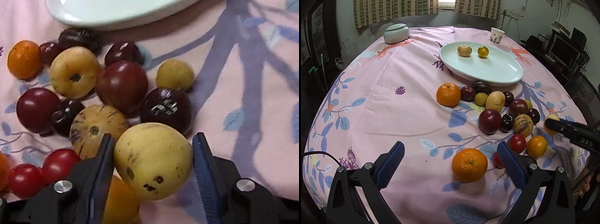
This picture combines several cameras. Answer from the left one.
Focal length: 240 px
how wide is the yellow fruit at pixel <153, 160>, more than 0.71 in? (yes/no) yes
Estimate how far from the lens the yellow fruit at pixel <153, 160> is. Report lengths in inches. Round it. 4
